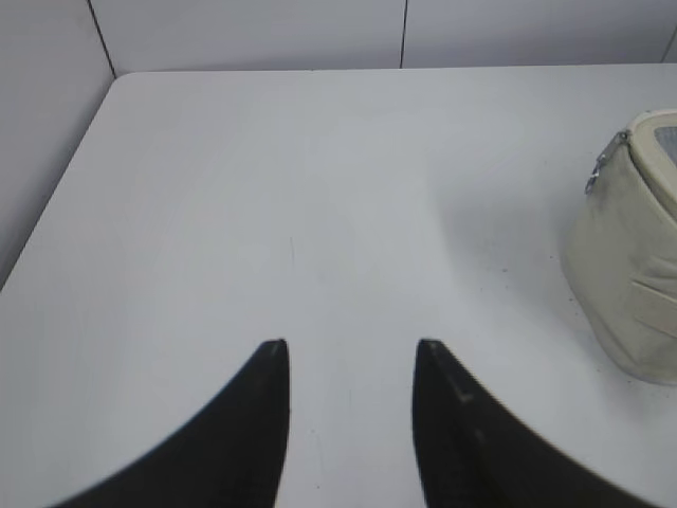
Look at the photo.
gripper lateral delta to the bag at (624, 275) (centimeters; use signs: + is right) = 19
fingertip approach offset of the bag at (624, 275) (centimeters) = 23
